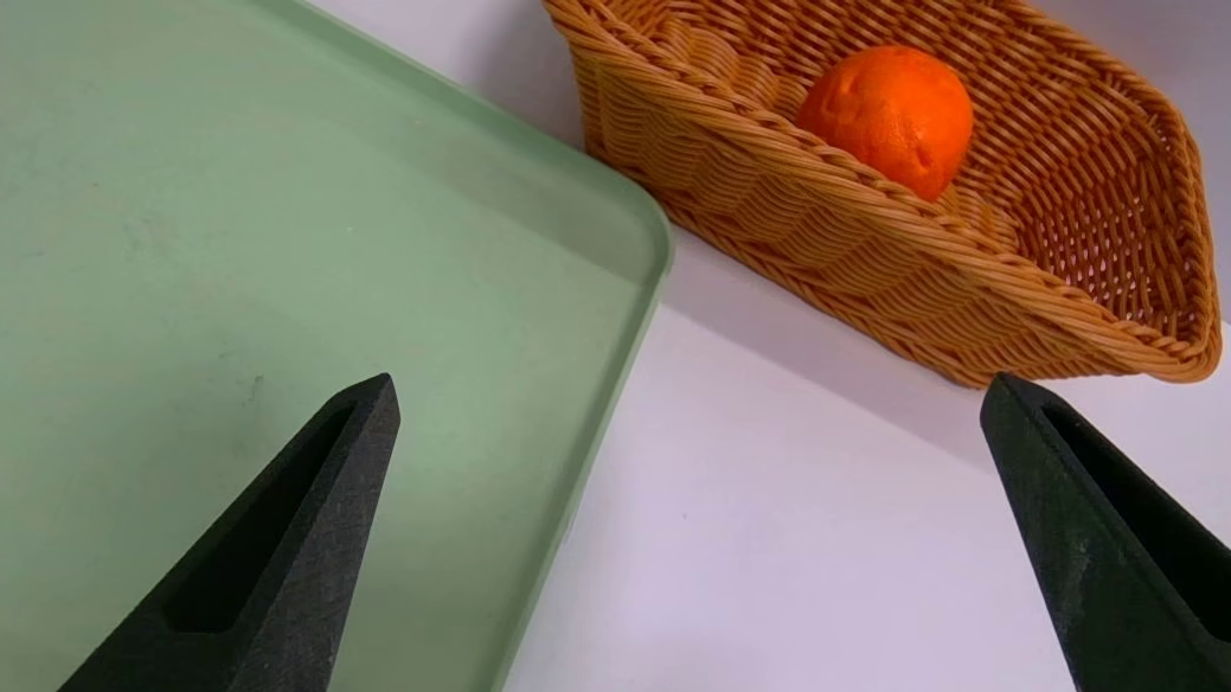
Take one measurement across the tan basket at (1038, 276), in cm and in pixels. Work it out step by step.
True size ≈ 24.9 cm
Edges: (652, 193), (1203, 193)
Size in pixels = 1203 - 652 = 551 px
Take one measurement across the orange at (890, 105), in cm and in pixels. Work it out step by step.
True size ≈ 6.5 cm
Edges: (829, 70), (966, 150)
Size in pixels = sqrt((966 - 829)^2 + (150 - 70)^2) = 159 px
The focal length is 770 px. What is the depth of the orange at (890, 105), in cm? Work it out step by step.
Depth = focal length * true size / size in pixels = 770 * 6.5 / 159 = 31.5 cm
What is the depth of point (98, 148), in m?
0.261
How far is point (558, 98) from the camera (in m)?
0.353
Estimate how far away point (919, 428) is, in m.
0.341
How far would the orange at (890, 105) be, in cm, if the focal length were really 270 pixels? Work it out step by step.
Depth = focal length * true size / size in pixels = 270 * 6.5 / 159 = 11.0 cm
